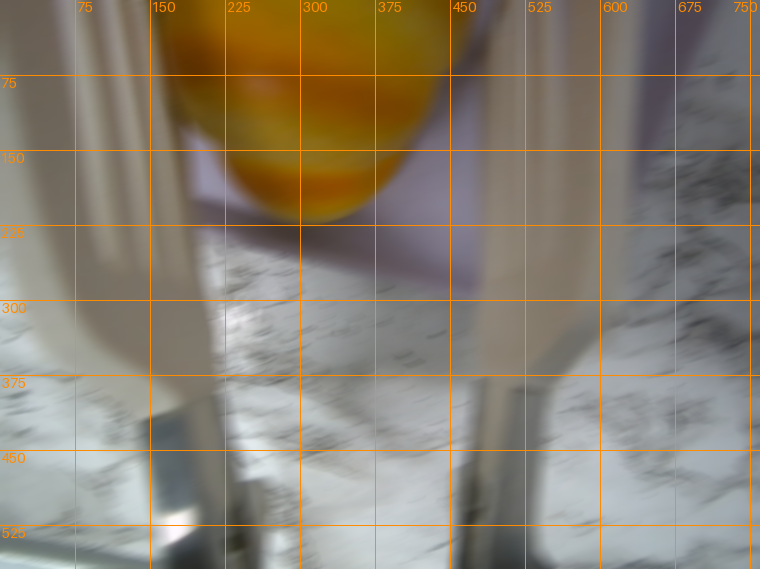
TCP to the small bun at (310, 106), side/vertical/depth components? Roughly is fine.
You'd move 10 millimetres left, 89 millimetres up and 15 millimetres forward.
